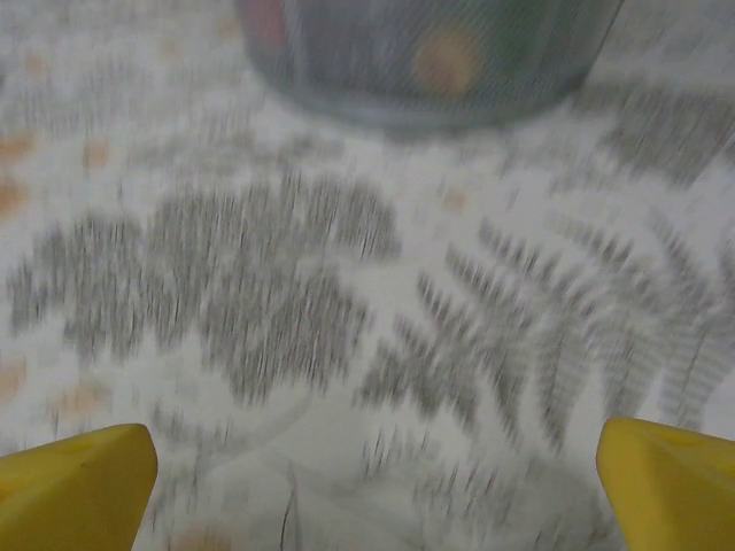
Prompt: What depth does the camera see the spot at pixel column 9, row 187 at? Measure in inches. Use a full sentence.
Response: The estimated depth of the spot at pixel column 9, row 187 from the camera is 8.0 in.

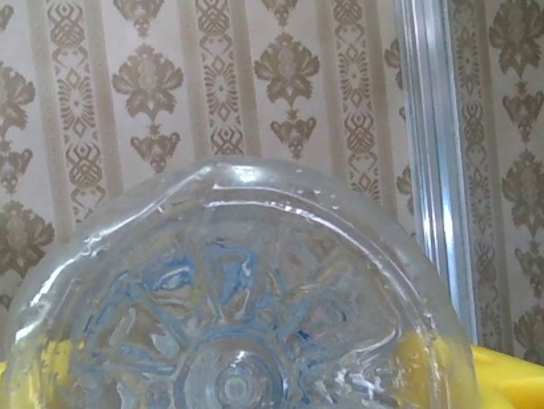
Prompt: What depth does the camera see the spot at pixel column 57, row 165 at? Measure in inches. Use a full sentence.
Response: The estimated depth of the spot at pixel column 57, row 165 from the camera is 19.1 in.

